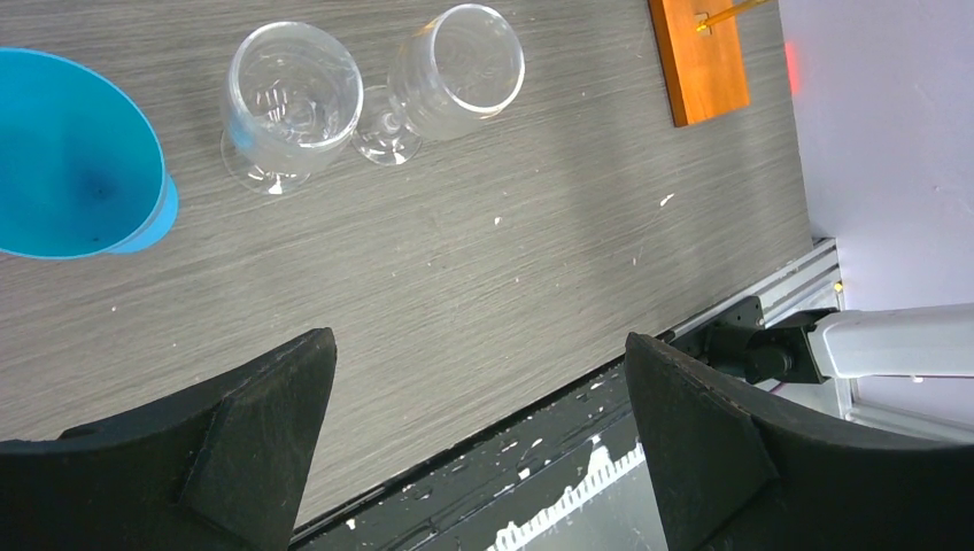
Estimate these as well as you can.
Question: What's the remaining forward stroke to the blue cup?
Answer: 14.8 centimetres

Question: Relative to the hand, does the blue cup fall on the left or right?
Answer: Left

